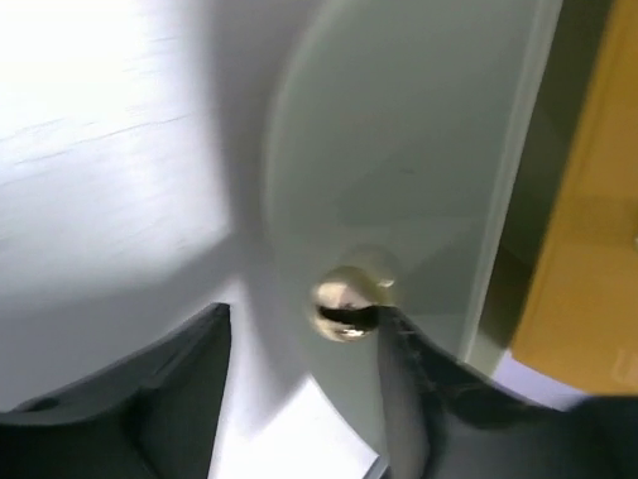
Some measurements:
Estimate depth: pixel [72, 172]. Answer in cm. 12.5 cm from the camera.
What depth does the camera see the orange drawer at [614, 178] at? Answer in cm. Estimated at 18.0 cm.
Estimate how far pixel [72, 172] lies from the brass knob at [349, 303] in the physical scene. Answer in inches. Around 3.3 in.
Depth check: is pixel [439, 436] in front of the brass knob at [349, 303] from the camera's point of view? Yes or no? yes
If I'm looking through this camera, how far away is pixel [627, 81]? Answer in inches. That's 6.4 in.
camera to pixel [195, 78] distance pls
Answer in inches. It's about 5.8 in away.
